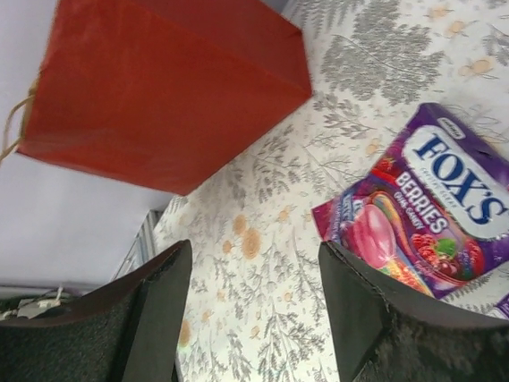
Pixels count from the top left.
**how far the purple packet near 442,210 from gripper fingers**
Approx. 15.4 cm.

